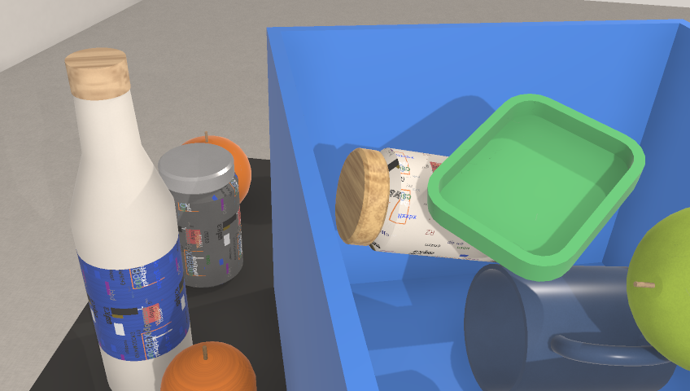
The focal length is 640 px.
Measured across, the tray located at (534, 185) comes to 8.7 centimetres.
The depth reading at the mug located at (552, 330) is 35.5 centimetres.
